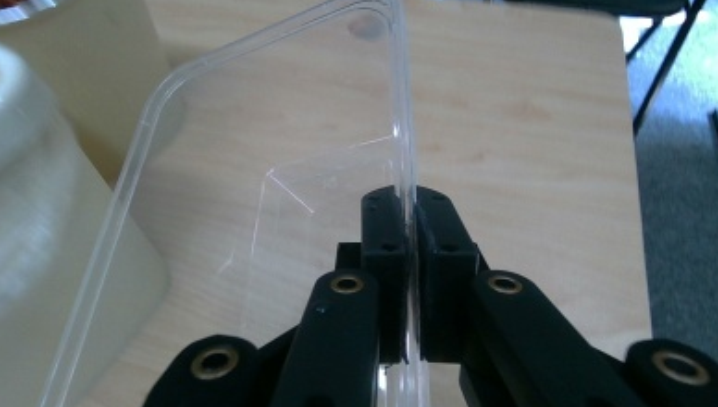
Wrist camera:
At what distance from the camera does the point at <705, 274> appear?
37.7 inches.
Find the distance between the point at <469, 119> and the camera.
12.9 inches, roughly.
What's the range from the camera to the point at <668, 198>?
Maybe 43.4 inches.
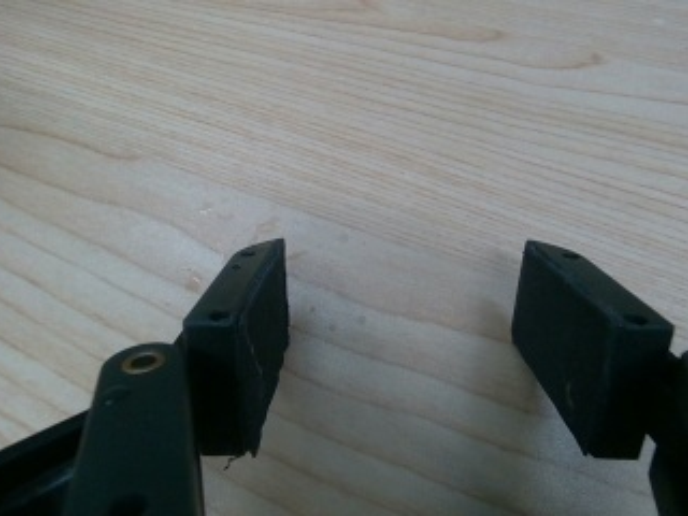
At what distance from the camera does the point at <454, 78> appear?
6.0 inches.
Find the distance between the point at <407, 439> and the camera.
3.9 inches, roughly.
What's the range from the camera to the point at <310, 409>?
Maybe 4.0 inches.
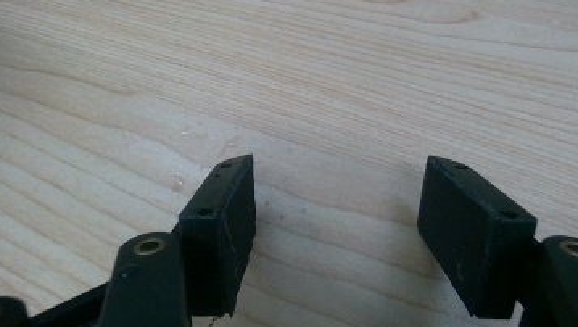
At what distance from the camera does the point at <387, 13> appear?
6.3 inches.
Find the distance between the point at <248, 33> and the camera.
6.1 inches, roughly.
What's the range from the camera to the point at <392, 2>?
Maybe 6.4 inches.
